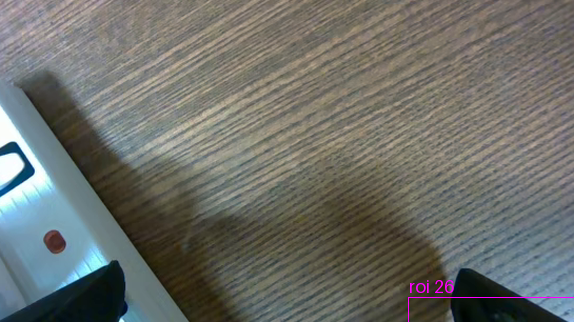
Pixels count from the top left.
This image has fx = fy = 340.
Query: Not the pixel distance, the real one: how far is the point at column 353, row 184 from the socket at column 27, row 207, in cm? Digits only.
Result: 10.2
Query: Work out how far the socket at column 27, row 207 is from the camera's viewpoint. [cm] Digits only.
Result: 10.6
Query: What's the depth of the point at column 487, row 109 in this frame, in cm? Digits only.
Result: 10.6
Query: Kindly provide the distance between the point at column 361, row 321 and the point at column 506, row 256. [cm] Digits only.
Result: 4.7
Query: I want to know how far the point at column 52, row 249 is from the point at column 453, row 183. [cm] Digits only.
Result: 12.4
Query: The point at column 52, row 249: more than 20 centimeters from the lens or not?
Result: Nope.
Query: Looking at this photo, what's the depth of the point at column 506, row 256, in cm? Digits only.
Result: 10.0
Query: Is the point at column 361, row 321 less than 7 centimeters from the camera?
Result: Nope.
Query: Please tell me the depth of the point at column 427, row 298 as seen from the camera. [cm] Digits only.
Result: 10.2
